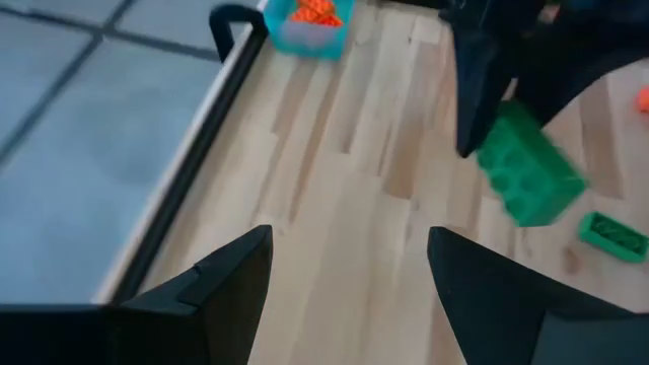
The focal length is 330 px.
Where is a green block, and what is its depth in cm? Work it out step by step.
Pixel: (539, 184)
Opposite edges: (492, 130), (560, 213)
Span in pixels = sqrt((560 - 492)^2 + (213 - 130)^2) = 107 px
Real span ≈ 5.6 cm
Depth = focal length * real span / span in pixels = 330 * 5.6 / 107 = 17.3 cm
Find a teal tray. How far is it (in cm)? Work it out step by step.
Pixel: (307, 40)
Opposite edges: (269, 29), (348, 29)
Span in pixels = 348 - 269 = 79 px
Real span ≈ 12.1 cm
Depth = focal length * real span / span in pixels = 330 * 12.1 / 79 = 50.5 cm
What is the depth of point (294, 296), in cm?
36.7
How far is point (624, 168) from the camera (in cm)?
44.0
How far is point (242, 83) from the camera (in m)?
0.500
